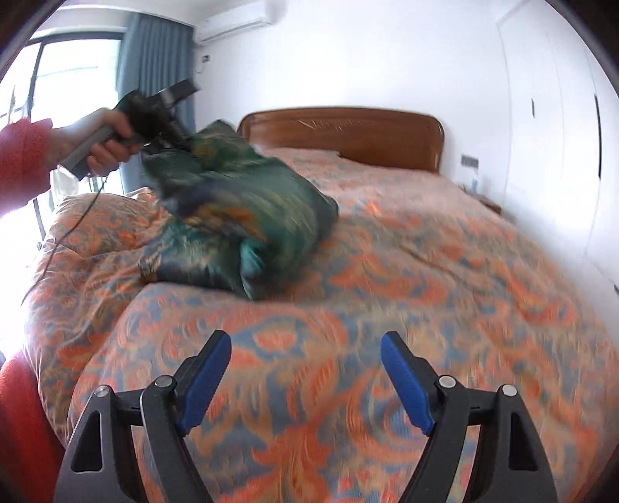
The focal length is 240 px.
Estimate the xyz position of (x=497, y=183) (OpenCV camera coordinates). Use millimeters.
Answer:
(1712, -741, 1501)

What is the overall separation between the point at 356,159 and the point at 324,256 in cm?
164.7

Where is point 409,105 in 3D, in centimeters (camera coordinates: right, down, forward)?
(85.6, -132.4, 147.9)

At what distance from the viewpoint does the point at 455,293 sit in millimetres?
272

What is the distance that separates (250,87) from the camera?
1.751m

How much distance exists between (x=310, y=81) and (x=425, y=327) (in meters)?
2.176

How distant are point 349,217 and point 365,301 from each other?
0.303 meters

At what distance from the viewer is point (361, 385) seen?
0.168 metres

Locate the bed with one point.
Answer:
[425,271]

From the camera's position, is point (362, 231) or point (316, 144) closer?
point (362, 231)

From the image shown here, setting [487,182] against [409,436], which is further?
[487,182]

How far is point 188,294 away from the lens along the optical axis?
10.93 inches

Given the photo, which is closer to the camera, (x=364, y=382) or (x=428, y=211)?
(x=364, y=382)

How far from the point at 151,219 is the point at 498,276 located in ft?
3.039

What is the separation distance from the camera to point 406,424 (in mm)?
135

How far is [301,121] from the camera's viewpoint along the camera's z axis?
5.647 feet

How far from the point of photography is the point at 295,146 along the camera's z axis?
1816 mm

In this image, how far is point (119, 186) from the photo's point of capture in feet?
5.056
